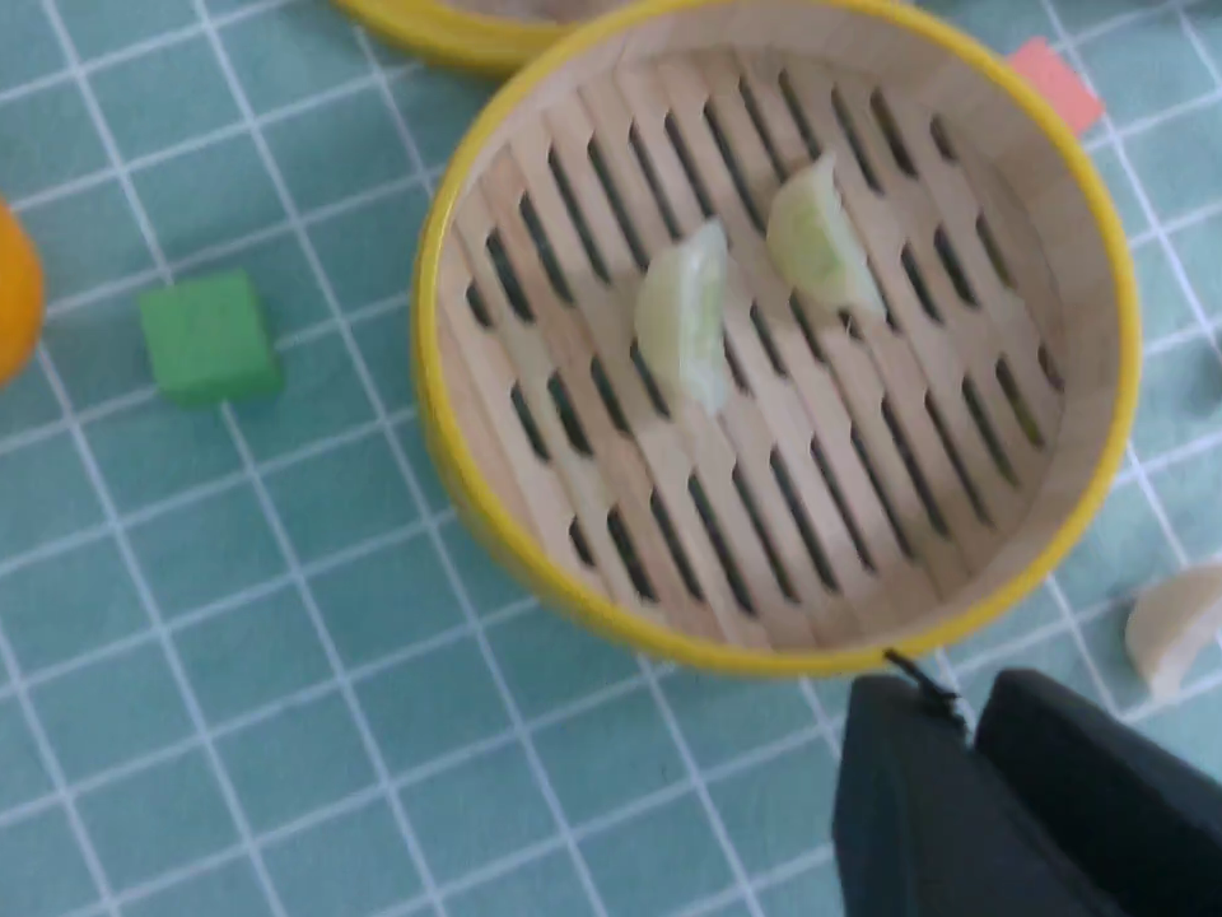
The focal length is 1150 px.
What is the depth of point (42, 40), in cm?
38.7
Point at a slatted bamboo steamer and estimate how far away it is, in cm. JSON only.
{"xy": [427, 369], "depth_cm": 32.7}
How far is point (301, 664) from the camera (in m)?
0.374
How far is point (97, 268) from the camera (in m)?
0.381
